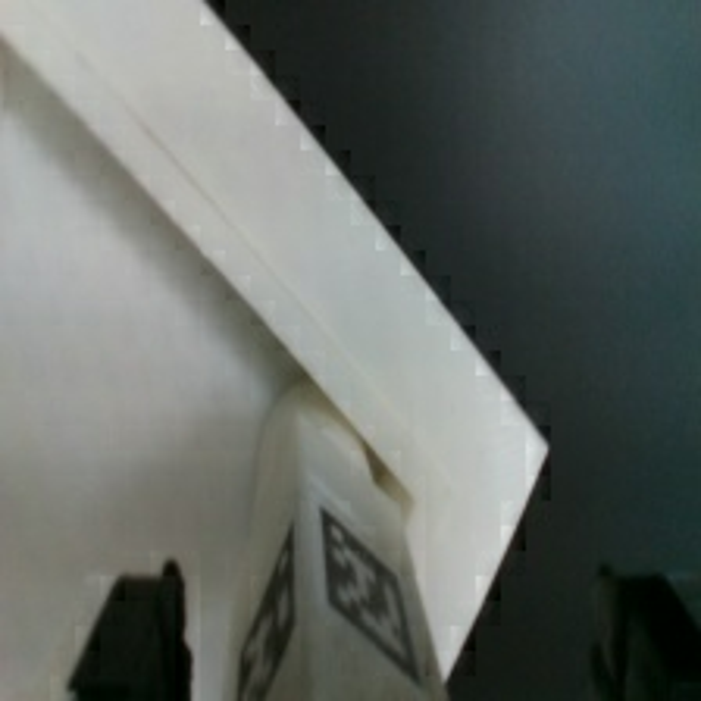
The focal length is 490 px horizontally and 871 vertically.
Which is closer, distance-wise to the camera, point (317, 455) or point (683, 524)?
point (317, 455)

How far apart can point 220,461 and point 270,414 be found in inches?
0.66

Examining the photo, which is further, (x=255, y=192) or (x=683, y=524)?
(x=683, y=524)

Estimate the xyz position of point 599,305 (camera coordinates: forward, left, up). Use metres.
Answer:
(0.160, -0.079, 0.007)

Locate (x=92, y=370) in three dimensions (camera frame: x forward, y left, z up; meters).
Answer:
(0.136, 0.072, -0.004)

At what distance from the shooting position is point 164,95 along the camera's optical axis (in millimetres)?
106

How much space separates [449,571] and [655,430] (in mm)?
89

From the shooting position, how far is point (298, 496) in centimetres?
9.8

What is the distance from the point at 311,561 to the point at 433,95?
91mm

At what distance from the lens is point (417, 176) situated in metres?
0.146

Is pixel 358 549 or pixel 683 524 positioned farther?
pixel 683 524

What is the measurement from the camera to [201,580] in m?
0.149

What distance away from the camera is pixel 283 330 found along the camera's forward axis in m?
0.116

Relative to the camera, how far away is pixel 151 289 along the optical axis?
5.35 inches

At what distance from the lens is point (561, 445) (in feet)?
0.539

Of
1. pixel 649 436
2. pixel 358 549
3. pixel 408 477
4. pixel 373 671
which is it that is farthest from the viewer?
pixel 649 436

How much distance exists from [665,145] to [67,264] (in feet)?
0.585

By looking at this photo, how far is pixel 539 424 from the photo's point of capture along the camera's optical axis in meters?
0.162

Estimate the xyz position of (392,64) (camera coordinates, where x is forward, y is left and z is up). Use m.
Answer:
(0.141, -0.011, 0.045)

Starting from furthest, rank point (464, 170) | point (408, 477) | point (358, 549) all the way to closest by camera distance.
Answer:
point (464, 170)
point (408, 477)
point (358, 549)

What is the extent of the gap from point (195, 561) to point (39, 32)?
88 mm

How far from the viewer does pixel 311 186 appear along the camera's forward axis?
0.112 metres

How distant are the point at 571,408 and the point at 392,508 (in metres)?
0.075
